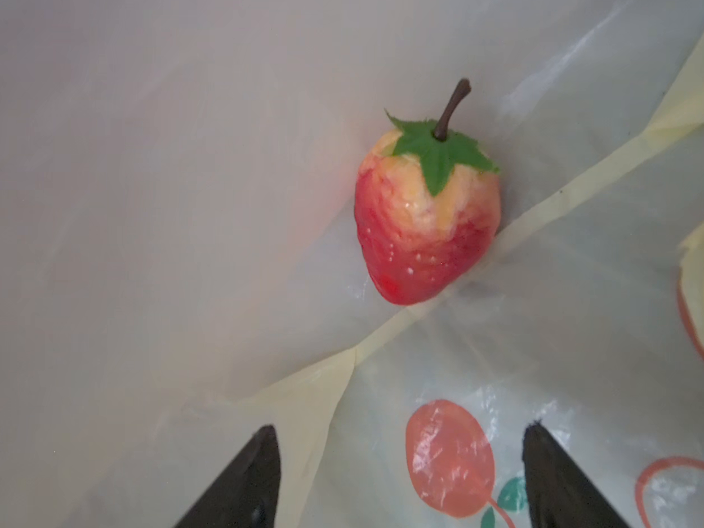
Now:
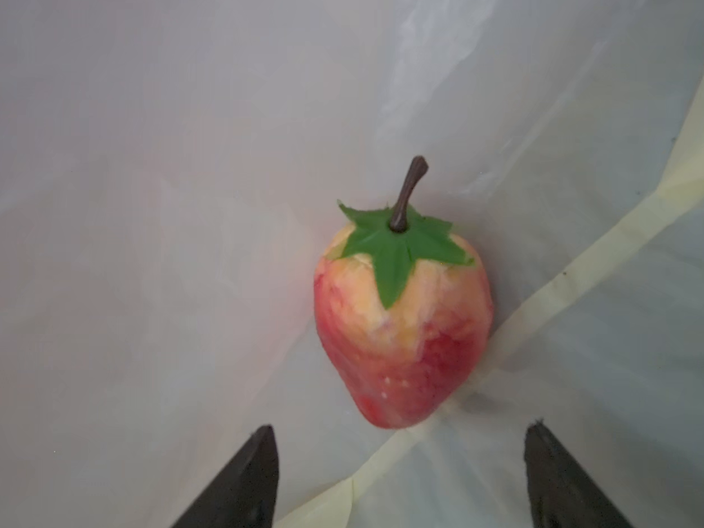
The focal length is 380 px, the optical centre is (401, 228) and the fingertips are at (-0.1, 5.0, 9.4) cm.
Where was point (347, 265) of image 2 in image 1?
[396, 162]
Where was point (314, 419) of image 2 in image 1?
[327, 296]
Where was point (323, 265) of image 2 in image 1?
[372, 161]
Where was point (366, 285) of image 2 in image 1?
[414, 178]
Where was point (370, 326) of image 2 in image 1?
[415, 210]
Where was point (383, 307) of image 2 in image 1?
[429, 195]
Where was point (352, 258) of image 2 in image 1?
[401, 156]
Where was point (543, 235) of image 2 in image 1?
[547, 159]
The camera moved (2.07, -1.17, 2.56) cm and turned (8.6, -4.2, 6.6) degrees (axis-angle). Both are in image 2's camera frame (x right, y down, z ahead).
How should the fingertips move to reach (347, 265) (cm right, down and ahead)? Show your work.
Same point in image 1: (396, 162)
Lens distortion: small
Without the rotation = (396, 162) rotated by (-8.6, 4.2, -6.6) degrees = (420, 219)
Parallax in x = 420 - 347 = 73 px
Pixels from centre = 420 - 401 = 19 px
Depth = (focal length × move right - pixels from centre × move ahead) / parallax = (380 × 2.07 - 19 × 2.56) / 73 = (786.6 - 48.64) / 73 = 737.96 / 73 = 10.1 cm
Right of the camera = (x - centre x) × depth / focal length = (347 - 401) × 10.1 / 380 = -1.4 cm
Down from the camera = (y - centre y) × depth / focal length = (265 - 228) × 10.1 / 380 = 1.0 cm
From the fingertips = (right, down, depth) - fingertips = (-1.4, 1.0, 10.1) - (-0.1, 5.0, 9.4) = (-1.3, -4.0, 0.7) cm
Is that point where the fingertips would close? no
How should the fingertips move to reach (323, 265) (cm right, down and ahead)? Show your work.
Same point in image 1: (372, 161)
Lens distortion: small
Without the rotation = (372, 161) rotated by (-8.6, 4.2, -6.6) degrees = (396, 221)
Parallax in x = 396 - 323 = 73 px
Pixels from centre = 396 - 401 = -5 px
Depth = (focal length × move right - pixels from centre × move ahead) / parallax = (380 × 2.07 - (-5) × 2.56) / 73 = (786.6 - (-12.8)) / 73 = 799.4 / 73 = 11.0 cm
Right of the camera = (x - centre x) × depth / focal length = (323 - 401) × 11.0 / 380 = -2.3 cm
Down from the camera = (y - centre y) × depth / focal length = (265 - 228) × 11.0 / 380 = 1.1 cm
From the fingertips = (right, down, depth) - fingertips = (-2.3, 1.1, 11.0) - (-0.1, 5.0, 9.4) = (-2.2, -3.9, 1.6) cm
Is that point where the fingertips would close? no
